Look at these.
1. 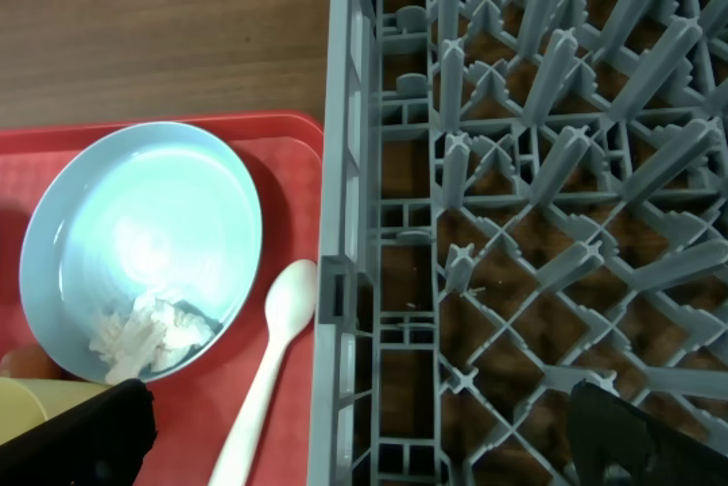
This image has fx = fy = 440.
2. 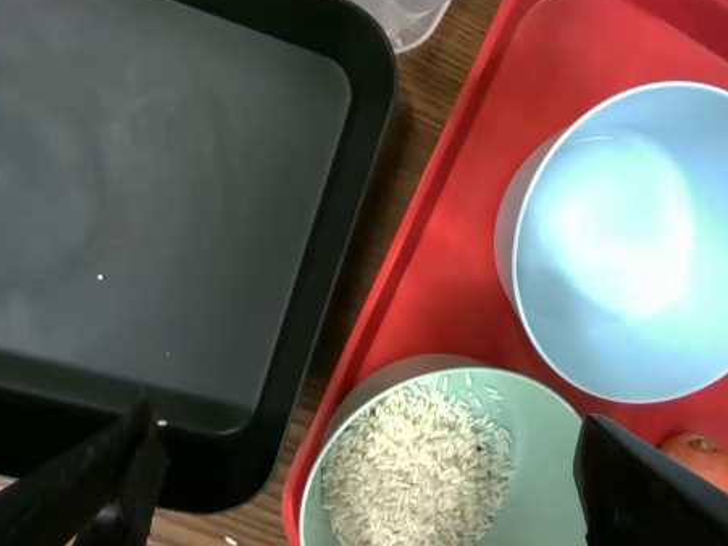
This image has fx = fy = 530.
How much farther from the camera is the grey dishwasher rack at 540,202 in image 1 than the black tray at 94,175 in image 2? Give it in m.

0.055 m

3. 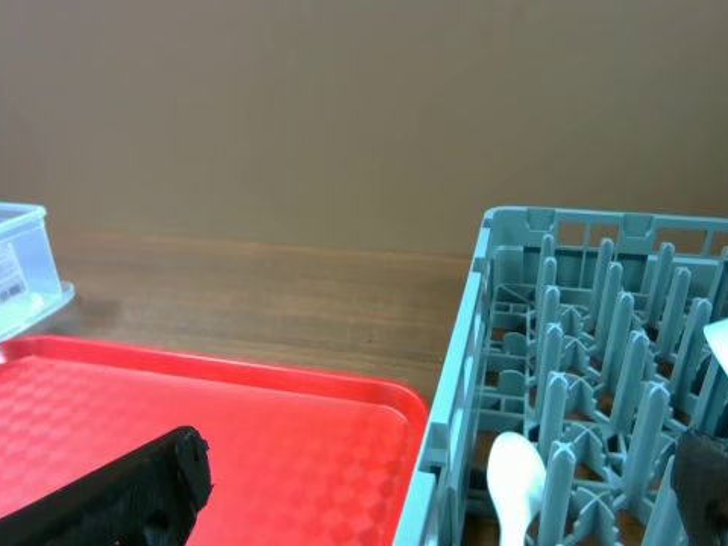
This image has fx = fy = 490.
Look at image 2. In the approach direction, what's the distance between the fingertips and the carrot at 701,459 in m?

0.106 m

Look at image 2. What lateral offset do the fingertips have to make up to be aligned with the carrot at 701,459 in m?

Right: 0.156 m

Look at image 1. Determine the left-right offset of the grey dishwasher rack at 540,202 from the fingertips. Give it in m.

Right: 0.107 m

